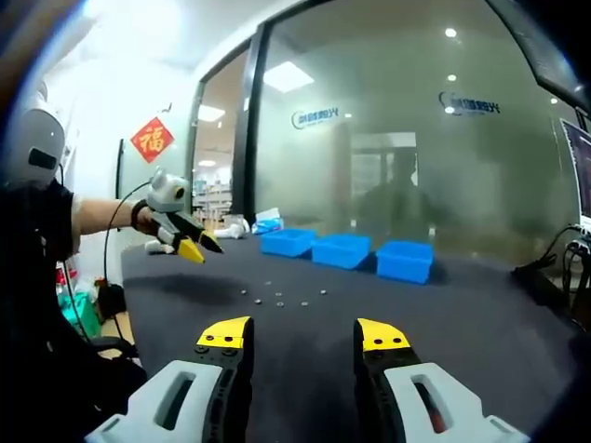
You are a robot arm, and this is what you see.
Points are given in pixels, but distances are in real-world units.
Q: how far point (369, 274) from point (193, 221)
Tell me briefly.
A: Going straight from point (369, 274) to point (193, 221) covers 0.386 m.
Q: Which is nearer in depth, point (357, 154) or point (144, 146)? Answer in a sentence.
A: Point (357, 154) and point (144, 146) differ in depth, and the closer of them is point (357, 154).
Q: Can you tell how far point (193, 221) is from the camera? Tell me briefly.
A: The distance between the lens and point (193, 221) is 0.356 m.
Q: What is the depth value of point (358, 183)? Answer in a sentence.
A: From where the picture was taken, point (358, 183) is about 0.685 m away.
Q: 0.6 m — is point (297, 163) closer than that to the camera? Reply YES or NO.
A: NO
Q: If I'm looking through this camera, how far away is point (315, 376)? Tell me briefly.
A: The depth of point (315, 376) is 0.137 m.
Q: Is point (369, 274) less than 0.7 m from the camera? Reply YES or NO.
A: YES
